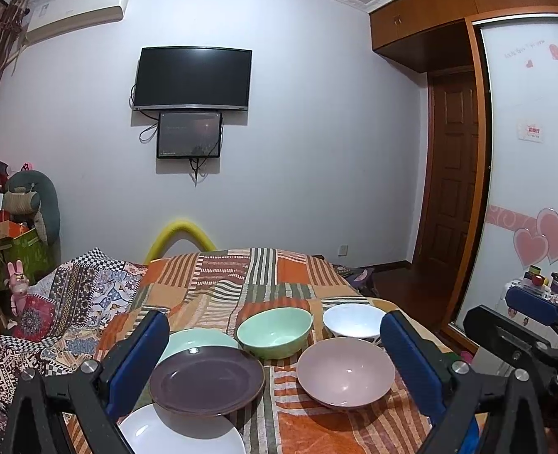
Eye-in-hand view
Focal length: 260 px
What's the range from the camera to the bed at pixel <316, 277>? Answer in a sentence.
Measured from the camera, the bed at pixel <316, 277> is 86.4 centimetres away.
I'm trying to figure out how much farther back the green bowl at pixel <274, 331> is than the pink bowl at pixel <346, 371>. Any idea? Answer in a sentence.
Compared with the pink bowl at pixel <346, 371>, the green bowl at pixel <274, 331> is farther from the lens by 11.3 centimetres.
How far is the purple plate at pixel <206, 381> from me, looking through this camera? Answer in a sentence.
From the lens, the purple plate at pixel <206, 381> is about 34.8 centimetres away.
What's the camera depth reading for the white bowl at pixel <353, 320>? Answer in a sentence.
The camera depth at the white bowl at pixel <353, 320> is 52.0 centimetres.
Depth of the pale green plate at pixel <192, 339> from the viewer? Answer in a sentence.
The pale green plate at pixel <192, 339> appears at a camera distance of 46.3 centimetres.
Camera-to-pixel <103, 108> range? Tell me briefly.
The distance between the lens and pixel <103, 108> is 120.4 centimetres.
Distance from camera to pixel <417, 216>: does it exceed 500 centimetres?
No.
